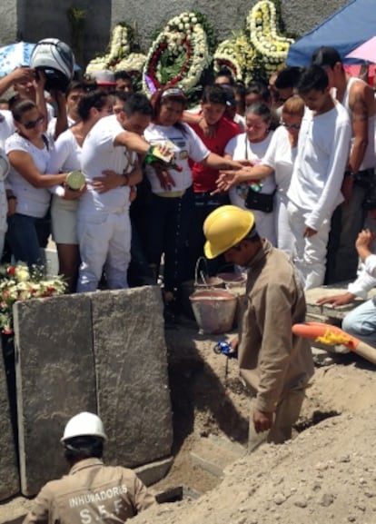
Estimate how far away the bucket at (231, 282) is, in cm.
803.1
